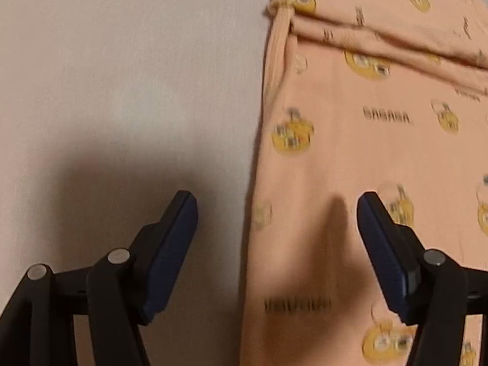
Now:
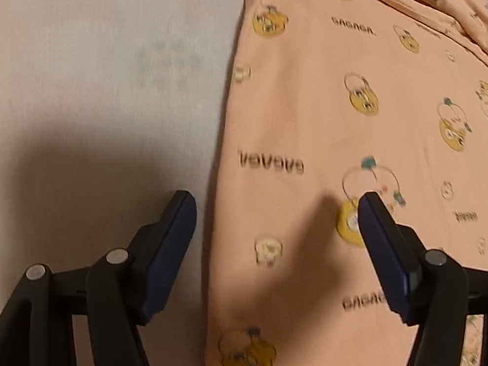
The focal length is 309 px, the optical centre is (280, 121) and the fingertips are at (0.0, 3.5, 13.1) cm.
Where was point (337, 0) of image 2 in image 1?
[368, 82]
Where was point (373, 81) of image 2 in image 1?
[409, 185]
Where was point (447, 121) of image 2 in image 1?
[485, 204]
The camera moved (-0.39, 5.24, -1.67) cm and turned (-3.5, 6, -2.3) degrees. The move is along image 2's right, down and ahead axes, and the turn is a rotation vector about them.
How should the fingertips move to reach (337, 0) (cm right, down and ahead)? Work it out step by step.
Same point in image 1: (368, 82)
Lens distortion: too large to triangulate
Depth ≈ 20.1 cm
Right of the camera ≈ 4.0 cm
Down from the camera ≈ -8.5 cm
From the fingertips = (right, down, depth) − fingertips = (4.0, -8.5, 20.1) − (0.0, 3.5, 13.1) = (4.0, -12.0, 7.0) cm
If I closed now, would that point be between the fingertips? no
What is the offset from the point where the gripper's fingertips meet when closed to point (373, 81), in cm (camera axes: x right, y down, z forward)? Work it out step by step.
Same point in image 1: (409, 185)
Lens distortion: too large to triangulate
Depth ≈ 18.3 cm
Right of the camera ≈ 5.8 cm
Down from the camera ≈ -2.5 cm
From the fingertips = (right, down, depth) − fingertips = (5.8, -2.5, 18.3) − (0.0, 3.5, 13.1) = (5.8, -6.0, 5.2) cm
If I closed now, would that point be between the fingertips? no
